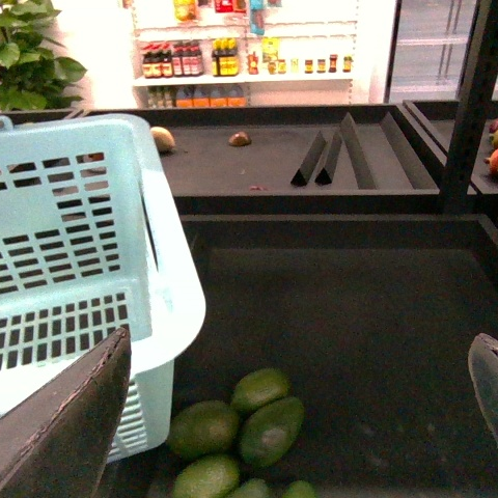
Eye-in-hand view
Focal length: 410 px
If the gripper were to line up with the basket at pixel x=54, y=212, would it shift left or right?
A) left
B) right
A

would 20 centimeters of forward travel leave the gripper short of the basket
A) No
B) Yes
B

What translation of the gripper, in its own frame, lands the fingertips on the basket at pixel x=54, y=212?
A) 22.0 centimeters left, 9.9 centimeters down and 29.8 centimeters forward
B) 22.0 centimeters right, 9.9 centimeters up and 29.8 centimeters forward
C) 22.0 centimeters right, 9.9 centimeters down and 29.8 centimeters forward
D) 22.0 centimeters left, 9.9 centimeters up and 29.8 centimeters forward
A

